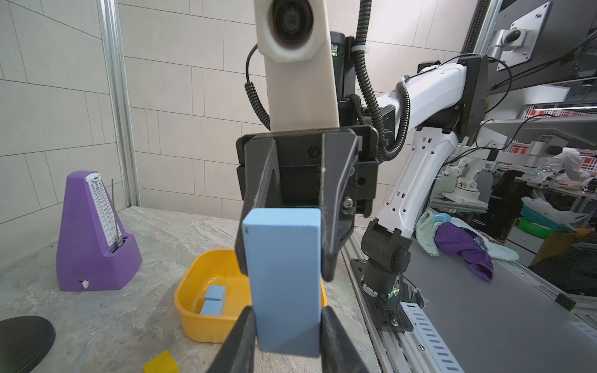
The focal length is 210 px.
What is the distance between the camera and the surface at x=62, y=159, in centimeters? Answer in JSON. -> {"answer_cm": 50.3}
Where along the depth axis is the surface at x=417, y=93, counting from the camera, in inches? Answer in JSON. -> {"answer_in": 11.5}
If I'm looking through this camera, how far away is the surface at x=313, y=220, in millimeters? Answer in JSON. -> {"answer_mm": 76}
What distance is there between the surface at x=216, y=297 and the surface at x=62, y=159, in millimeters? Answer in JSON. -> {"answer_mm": 513}
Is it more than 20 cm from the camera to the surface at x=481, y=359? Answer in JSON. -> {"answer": true}
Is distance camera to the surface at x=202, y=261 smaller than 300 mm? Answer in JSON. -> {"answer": false}
